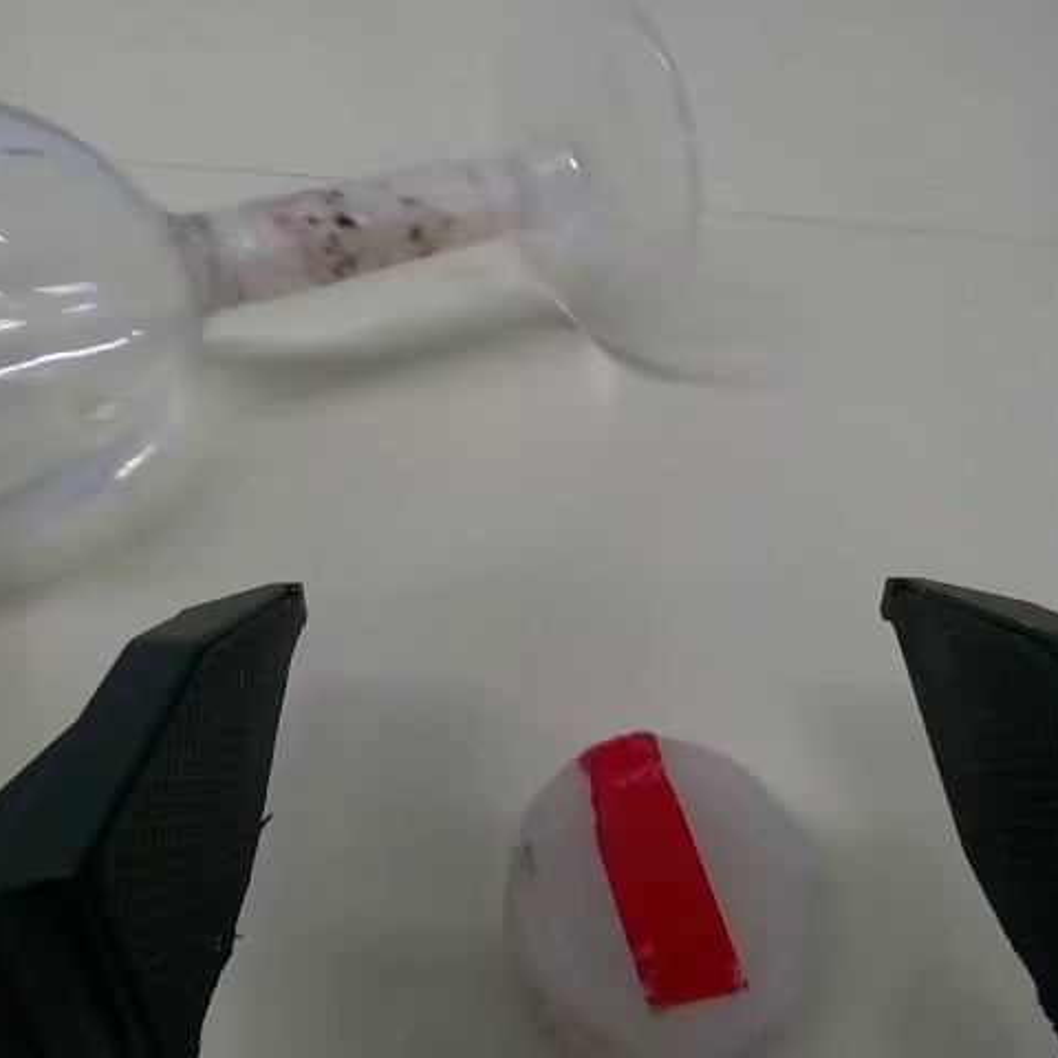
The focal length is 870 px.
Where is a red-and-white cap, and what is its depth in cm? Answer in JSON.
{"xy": [664, 889], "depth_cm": 9.4}
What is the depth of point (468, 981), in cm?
9.4
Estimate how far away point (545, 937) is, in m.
0.09
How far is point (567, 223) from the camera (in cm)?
17.5
